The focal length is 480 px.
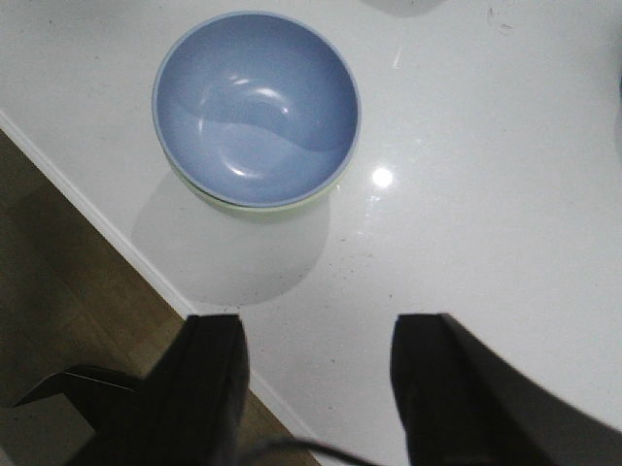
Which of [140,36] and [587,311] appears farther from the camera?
[140,36]

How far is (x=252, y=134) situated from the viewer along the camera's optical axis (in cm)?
36.1

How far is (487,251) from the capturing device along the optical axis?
35.7 centimetres

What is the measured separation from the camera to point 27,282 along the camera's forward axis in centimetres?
108.3

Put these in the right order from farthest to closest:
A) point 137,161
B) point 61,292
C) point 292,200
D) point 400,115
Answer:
point 61,292 → point 400,115 → point 137,161 → point 292,200

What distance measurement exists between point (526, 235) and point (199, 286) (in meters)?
0.24

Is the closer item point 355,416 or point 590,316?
point 355,416

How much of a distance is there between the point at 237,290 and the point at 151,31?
256mm

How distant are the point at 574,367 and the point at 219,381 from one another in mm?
315

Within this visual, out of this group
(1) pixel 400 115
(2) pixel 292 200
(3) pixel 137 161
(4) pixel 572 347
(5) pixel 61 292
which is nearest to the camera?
(2) pixel 292 200

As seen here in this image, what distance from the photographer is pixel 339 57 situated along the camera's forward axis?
322 mm

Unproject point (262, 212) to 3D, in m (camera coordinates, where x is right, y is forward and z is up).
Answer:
(-0.028, 0.297, 0.006)

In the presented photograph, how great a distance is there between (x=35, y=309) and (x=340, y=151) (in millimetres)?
985

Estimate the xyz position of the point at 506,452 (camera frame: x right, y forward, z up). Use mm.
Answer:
(30, 74, -35)

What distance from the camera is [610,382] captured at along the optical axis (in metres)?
0.32

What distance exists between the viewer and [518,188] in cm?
38.3

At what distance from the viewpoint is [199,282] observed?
0.33 meters

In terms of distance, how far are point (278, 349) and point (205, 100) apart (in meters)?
0.18

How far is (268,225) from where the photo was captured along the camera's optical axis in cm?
35.6

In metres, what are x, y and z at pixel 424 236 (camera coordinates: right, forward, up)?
(0.087, 0.359, -0.011)

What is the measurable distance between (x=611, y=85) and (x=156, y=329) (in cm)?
93.4

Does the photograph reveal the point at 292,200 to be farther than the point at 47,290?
No

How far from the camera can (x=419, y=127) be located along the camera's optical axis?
40.4cm
